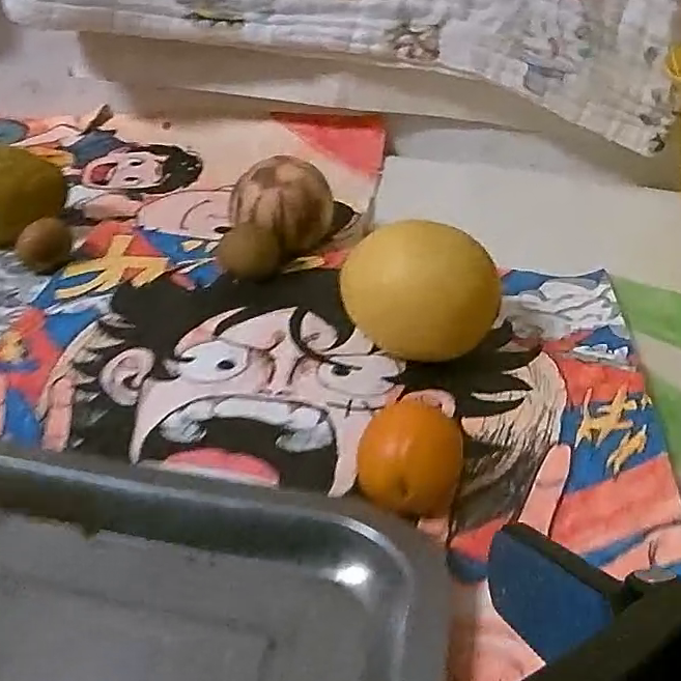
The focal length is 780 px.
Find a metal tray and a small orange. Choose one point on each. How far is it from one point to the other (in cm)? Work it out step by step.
Metal tray: pixel (189, 495), depth: about 22.8 cm
Small orange: pixel (412, 459), depth: about 22.3 cm
Difference in the image plane: about 6.7 cm
Depth difference = 22.8 - 22.3 = 0.5 cm
Total distance = sqrt(difference in the image plane^2 + depth difference^2) = sqrt(6.7^2 + 0.5^2) = 6.7 cm
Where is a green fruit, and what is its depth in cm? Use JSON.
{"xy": [2, 195], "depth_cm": 37.7}
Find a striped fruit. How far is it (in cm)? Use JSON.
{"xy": [284, 195], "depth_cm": 36.4}
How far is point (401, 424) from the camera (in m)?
0.231
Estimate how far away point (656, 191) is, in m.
0.444
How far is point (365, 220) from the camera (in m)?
0.413
